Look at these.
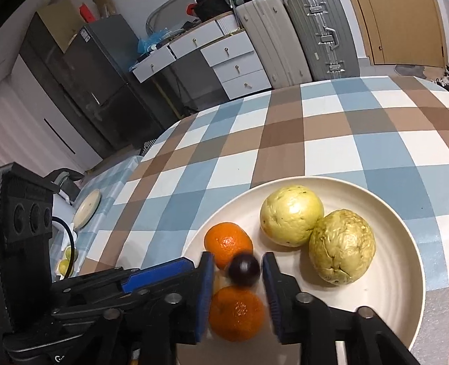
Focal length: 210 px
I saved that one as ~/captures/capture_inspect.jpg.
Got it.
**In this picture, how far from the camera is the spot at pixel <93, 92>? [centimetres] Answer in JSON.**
{"result_cm": 170.3}

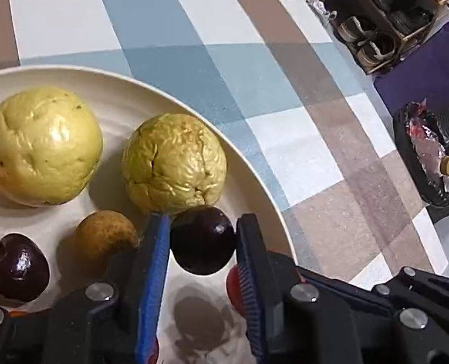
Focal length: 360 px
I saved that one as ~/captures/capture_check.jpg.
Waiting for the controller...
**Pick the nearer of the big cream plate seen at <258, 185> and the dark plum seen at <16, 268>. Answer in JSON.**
{"result": "dark plum"}

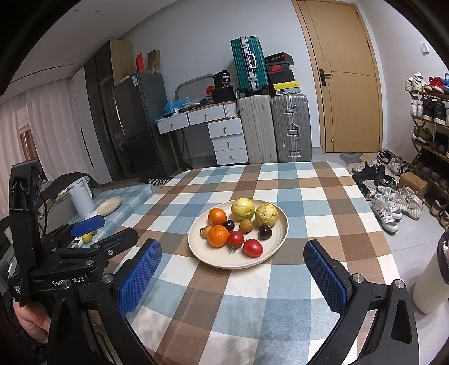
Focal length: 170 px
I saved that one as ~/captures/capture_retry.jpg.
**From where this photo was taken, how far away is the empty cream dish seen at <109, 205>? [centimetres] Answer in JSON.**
{"result_cm": 79.6}

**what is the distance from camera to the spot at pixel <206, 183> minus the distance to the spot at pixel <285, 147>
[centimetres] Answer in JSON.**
{"result_cm": -98.2}

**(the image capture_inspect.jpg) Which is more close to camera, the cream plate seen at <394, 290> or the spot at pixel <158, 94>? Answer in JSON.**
{"result": "cream plate seen at <394, 290>"}

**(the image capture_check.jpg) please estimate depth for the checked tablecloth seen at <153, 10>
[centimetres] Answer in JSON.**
{"result_cm": 23.4}

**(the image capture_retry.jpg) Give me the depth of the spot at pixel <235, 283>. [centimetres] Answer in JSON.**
{"result_cm": 24.9}

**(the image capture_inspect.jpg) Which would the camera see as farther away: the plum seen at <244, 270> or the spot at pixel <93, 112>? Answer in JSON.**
{"result": "spot at pixel <93, 112>"}

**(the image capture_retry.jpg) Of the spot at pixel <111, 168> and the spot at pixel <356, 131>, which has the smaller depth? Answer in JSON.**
{"result": "spot at pixel <356, 131>"}

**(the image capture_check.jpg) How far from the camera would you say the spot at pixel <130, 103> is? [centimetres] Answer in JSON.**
{"result_cm": 16.8}

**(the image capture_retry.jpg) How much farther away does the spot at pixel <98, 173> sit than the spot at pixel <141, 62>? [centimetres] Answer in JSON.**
{"result_cm": 92.4}

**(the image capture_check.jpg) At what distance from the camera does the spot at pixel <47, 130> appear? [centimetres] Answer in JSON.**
{"result_cm": 11.1}

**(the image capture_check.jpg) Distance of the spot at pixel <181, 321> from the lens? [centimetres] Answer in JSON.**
{"result_cm": 15.7}

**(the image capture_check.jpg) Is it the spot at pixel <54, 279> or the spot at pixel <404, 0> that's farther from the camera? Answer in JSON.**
{"result": "spot at pixel <404, 0>"}

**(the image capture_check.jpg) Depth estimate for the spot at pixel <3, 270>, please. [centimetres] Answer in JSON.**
{"result_cm": 10.9}

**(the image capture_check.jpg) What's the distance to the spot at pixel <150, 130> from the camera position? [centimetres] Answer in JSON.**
{"result_cm": 14.2}

